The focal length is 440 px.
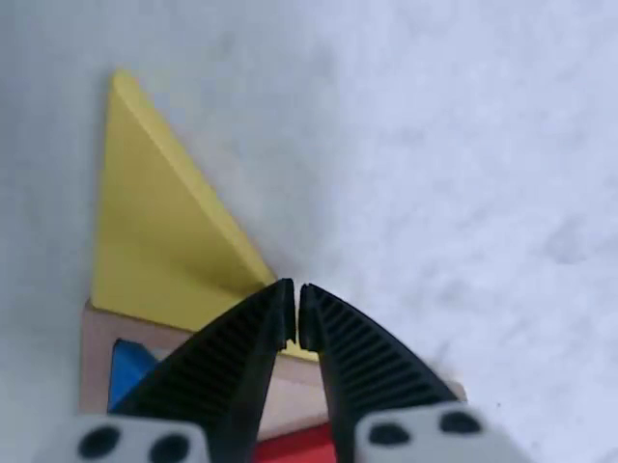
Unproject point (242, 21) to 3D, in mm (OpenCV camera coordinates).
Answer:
(-15, -51, 111)

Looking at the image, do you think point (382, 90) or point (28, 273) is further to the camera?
point (28, 273)

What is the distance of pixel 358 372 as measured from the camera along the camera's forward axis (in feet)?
0.299

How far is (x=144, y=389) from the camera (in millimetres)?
87

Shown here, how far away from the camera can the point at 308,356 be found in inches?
5.78

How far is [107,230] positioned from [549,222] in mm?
132

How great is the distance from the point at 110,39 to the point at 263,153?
0.049m

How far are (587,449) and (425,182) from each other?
0.146 m

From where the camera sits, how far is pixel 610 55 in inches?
4.27

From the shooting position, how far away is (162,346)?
0.505ft

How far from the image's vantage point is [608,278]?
14.0 cm

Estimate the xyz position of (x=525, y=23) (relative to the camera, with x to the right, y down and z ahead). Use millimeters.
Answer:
(54, -49, 106)

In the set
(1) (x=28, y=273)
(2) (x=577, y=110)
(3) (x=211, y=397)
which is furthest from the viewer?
(1) (x=28, y=273)

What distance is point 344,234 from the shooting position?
5.44 inches

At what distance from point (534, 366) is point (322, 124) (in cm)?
11.9

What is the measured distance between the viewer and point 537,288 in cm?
14.3

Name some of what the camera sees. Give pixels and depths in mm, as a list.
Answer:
- yellow triangle [159, 227]: 131 mm

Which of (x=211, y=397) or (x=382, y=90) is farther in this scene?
(x=382, y=90)
